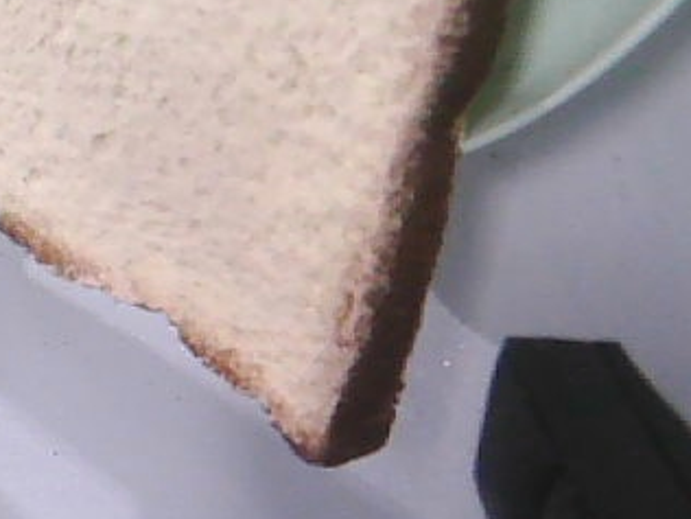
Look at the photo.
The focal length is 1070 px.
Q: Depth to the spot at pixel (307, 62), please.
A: It's about 0.164 m away.
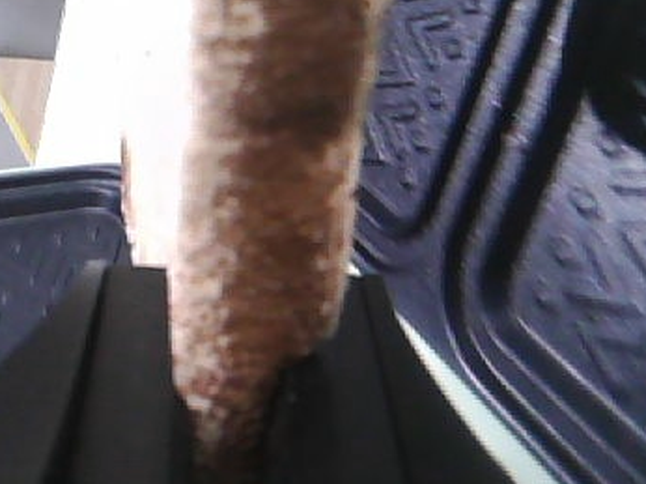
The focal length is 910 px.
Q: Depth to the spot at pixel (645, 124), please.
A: It's about 0.199 m away.
